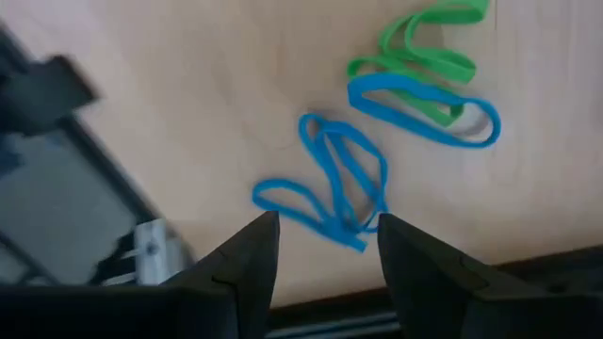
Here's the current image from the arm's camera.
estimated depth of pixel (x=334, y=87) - 14.4cm
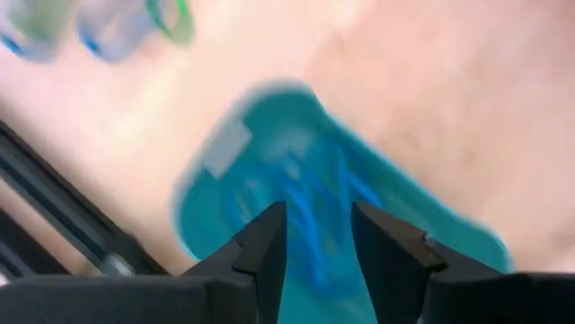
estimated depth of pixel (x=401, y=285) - 6.8cm
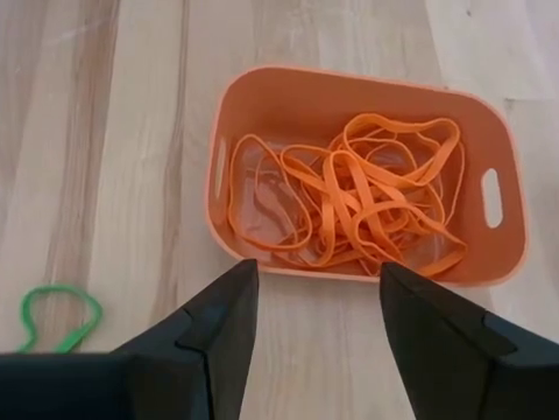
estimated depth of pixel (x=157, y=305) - 20.4cm
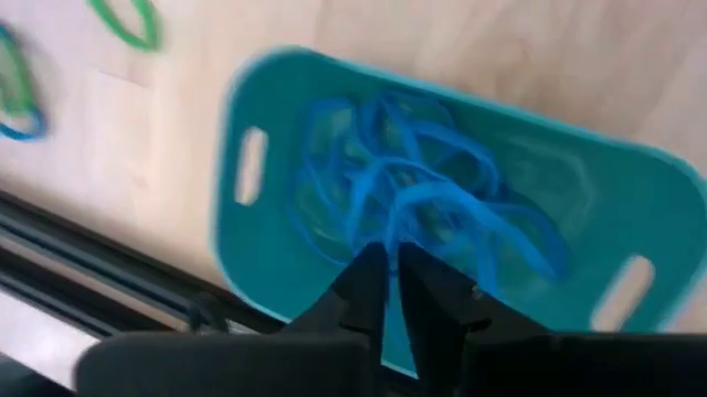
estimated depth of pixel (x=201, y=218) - 21.9cm
